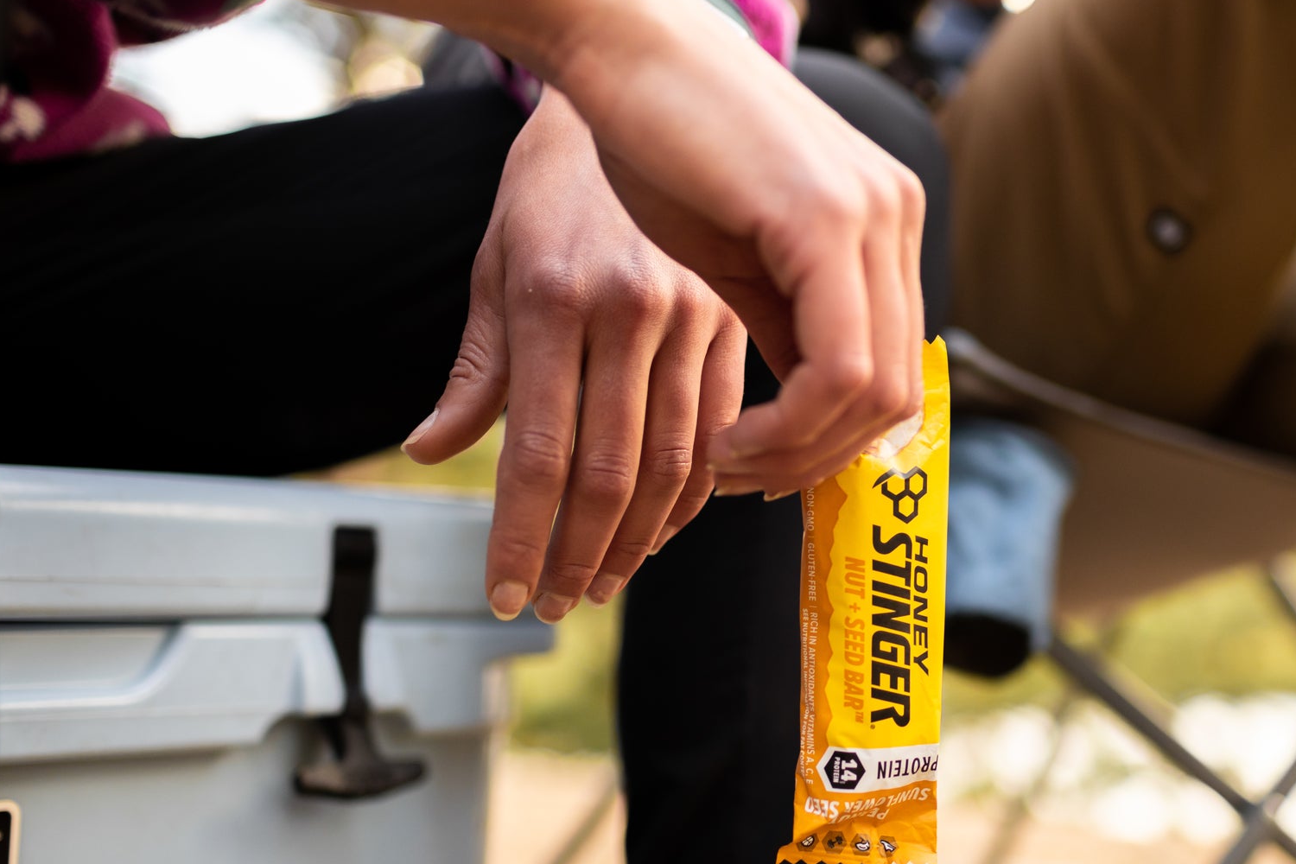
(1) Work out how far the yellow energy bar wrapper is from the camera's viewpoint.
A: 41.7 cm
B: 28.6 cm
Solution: A
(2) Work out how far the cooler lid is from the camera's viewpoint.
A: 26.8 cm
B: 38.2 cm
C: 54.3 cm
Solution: C
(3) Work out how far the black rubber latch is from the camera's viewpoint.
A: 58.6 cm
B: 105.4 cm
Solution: A
